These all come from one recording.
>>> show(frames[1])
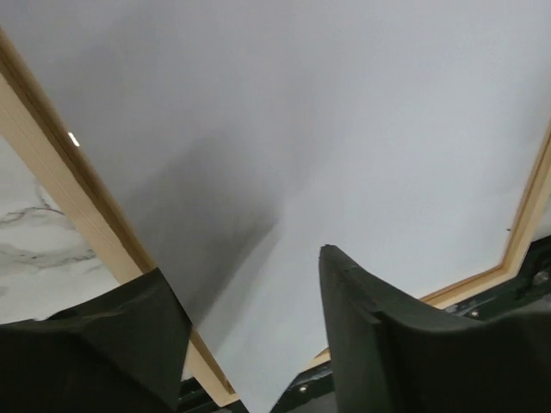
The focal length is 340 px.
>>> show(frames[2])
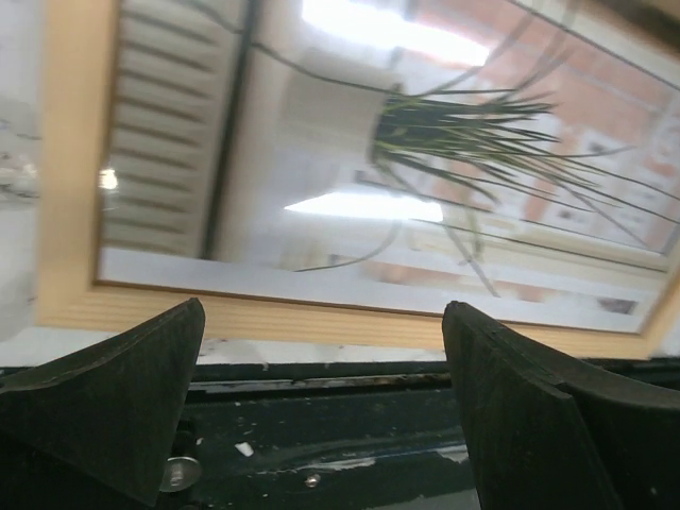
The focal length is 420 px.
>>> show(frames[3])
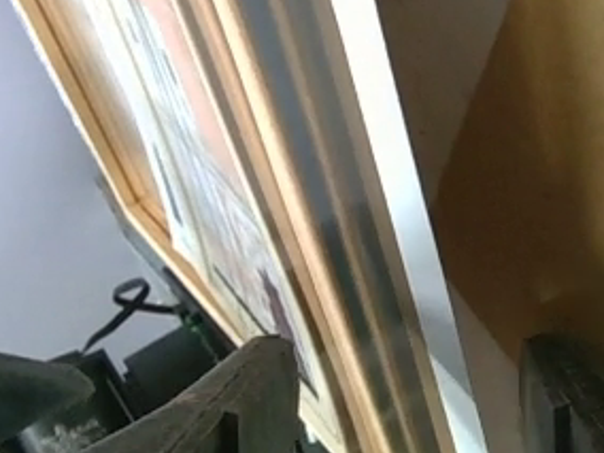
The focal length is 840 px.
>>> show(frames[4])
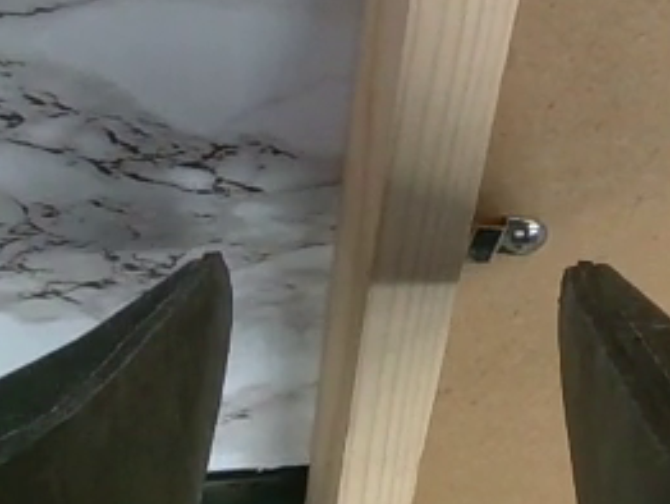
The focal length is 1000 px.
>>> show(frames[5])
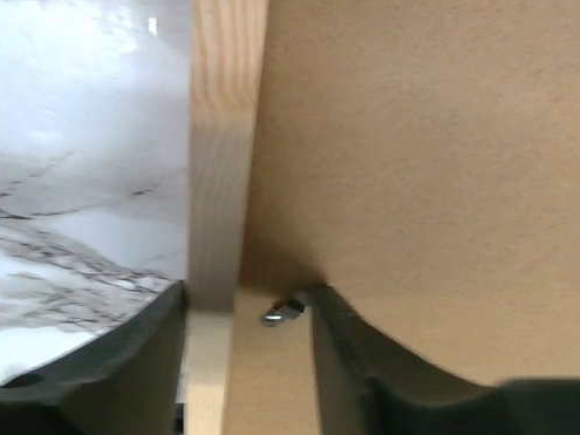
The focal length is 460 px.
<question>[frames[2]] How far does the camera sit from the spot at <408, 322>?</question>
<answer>27.5 cm.</answer>
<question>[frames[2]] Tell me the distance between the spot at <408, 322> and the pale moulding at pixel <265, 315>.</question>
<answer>9.6 cm.</answer>
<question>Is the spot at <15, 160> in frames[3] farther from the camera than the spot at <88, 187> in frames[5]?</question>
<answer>Yep.</answer>
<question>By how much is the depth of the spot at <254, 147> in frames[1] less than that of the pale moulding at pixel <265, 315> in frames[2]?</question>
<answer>4.7 cm.</answer>
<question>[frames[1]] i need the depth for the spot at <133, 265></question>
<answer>19.3 cm.</answer>
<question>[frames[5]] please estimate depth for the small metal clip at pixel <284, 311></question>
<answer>15.7 cm.</answer>
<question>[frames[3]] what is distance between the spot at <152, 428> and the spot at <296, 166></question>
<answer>9.0 cm.</answer>
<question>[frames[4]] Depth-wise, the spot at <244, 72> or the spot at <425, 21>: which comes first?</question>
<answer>The spot at <425, 21>.</answer>
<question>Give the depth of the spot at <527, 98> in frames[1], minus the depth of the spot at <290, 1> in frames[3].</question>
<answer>10.0 cm.</answer>
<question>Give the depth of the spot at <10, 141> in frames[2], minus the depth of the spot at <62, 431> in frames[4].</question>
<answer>7.7 cm.</answer>
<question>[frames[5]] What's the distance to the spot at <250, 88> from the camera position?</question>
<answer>10.1 cm.</answer>
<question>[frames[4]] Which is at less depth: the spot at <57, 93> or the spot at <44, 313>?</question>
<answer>The spot at <57, 93>.</answer>
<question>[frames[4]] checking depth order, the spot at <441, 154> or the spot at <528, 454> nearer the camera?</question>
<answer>The spot at <441, 154>.</answer>
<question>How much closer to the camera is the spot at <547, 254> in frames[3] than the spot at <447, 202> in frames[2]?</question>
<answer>10.9 cm.</answer>
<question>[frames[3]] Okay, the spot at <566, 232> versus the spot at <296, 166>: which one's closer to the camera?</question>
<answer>The spot at <566, 232>.</answer>
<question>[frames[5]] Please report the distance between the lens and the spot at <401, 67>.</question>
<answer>11.2 cm.</answer>
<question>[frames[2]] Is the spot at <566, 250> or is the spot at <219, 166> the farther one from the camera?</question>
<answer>The spot at <566, 250>.</answer>
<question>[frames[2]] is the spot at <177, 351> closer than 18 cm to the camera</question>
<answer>Yep.</answer>
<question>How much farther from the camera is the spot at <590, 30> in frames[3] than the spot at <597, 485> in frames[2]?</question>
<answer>3.4 cm.</answer>
